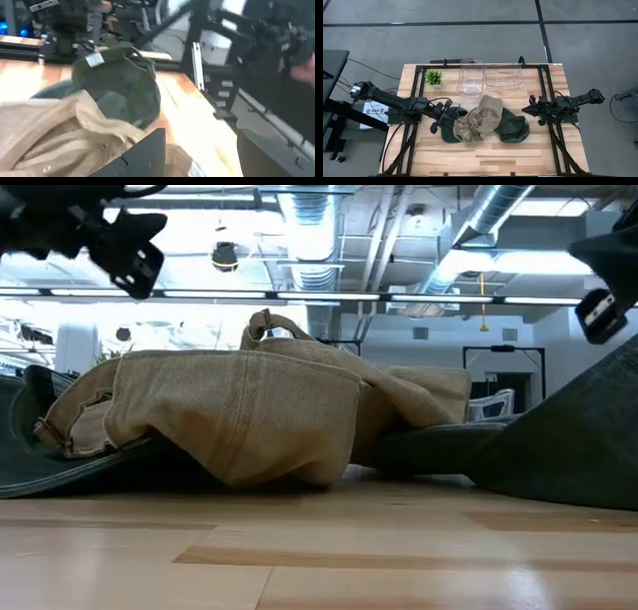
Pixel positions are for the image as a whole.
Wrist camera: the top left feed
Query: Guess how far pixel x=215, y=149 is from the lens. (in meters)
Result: 0.418 meters
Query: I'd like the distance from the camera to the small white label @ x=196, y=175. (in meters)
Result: 0.274 meters
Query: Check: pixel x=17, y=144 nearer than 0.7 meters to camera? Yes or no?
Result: Yes
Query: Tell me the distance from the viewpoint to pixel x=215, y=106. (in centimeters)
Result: 58.0 centimeters
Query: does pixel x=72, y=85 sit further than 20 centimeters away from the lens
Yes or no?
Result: Yes
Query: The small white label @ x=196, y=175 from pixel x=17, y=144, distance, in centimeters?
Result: 24.6 centimeters
